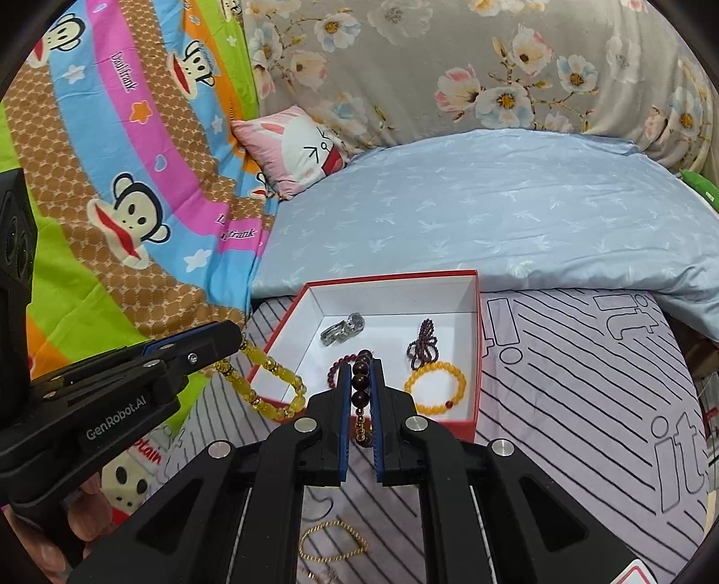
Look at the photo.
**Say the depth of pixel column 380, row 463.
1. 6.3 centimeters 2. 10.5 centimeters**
1

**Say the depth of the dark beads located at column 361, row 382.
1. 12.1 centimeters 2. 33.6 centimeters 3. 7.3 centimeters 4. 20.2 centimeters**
1

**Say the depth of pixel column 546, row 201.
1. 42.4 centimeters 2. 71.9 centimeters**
1

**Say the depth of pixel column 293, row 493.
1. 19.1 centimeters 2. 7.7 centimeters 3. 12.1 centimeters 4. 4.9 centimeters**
4

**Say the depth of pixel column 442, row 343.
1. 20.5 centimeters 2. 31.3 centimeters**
2

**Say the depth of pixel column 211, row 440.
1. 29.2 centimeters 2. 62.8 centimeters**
1

